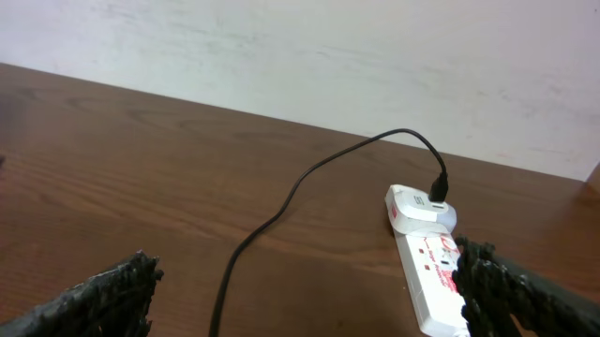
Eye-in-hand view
The picture puts the point at (543, 201) at a depth of 20.0 in.
The point at (543, 201) and the point at (112, 109) are 29.9 in apart.
By my estimate, the point at (361, 193) is 17.3 in from the camera.
The point at (340, 210) has a depth from the camera of 15.7 in.
